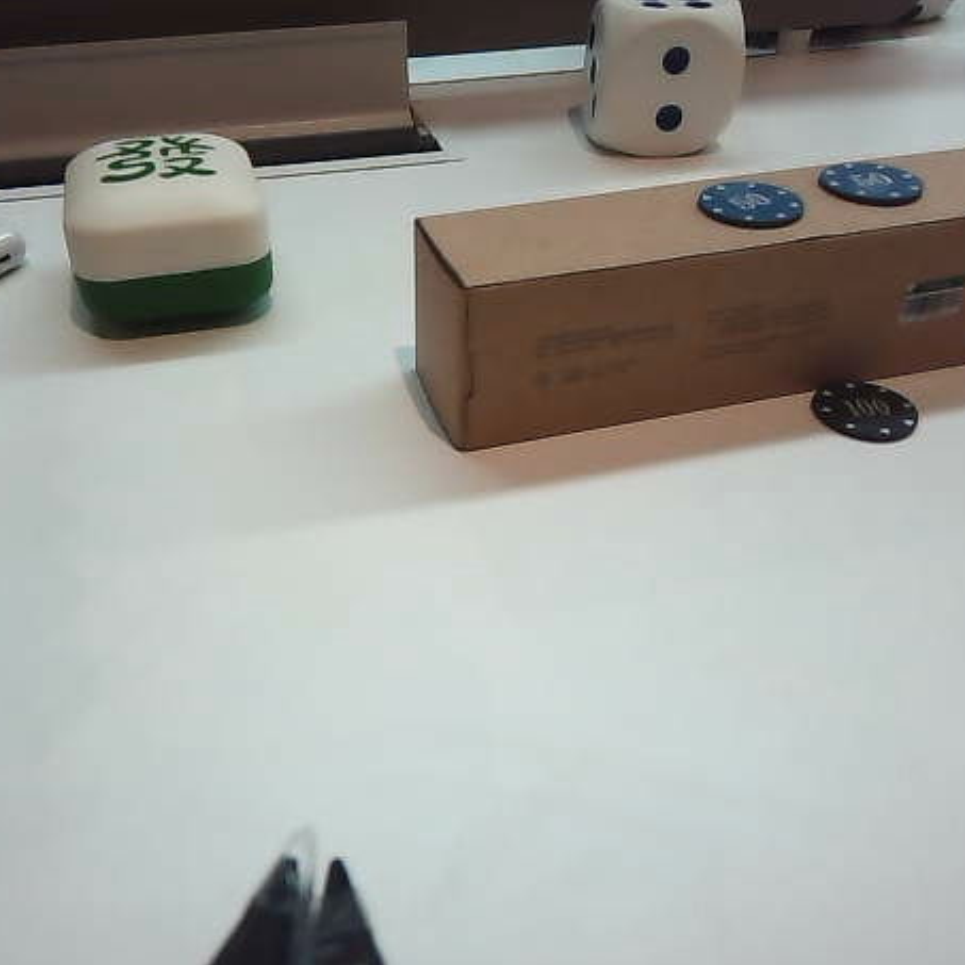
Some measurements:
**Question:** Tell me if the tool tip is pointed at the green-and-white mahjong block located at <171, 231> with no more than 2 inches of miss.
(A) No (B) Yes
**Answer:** (A) No

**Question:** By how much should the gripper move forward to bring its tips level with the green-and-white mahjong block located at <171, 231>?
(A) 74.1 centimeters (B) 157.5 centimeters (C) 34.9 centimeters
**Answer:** (C) 34.9 centimeters

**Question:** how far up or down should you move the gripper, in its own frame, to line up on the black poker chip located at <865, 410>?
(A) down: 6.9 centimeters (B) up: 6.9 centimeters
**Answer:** (A) down: 6.9 centimeters

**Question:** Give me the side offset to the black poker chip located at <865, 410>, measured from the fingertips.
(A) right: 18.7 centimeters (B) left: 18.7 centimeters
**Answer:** (A) right: 18.7 centimeters

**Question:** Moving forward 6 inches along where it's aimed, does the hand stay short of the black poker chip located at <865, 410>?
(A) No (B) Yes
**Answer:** (B) Yes

